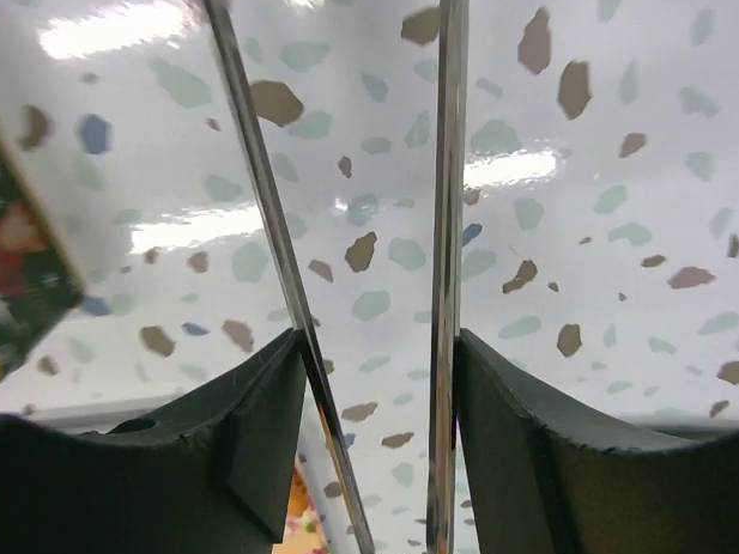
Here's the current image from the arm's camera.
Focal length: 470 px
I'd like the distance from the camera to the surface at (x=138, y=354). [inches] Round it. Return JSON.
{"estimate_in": 9}
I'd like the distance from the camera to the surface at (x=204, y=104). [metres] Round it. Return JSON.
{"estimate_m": 0.18}
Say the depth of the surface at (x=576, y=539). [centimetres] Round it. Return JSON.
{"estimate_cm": 6}
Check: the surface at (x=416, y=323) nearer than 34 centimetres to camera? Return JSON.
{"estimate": true}
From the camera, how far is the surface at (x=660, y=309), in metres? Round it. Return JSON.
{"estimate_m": 0.22}
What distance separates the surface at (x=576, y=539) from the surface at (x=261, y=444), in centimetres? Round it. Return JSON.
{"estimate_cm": 6}
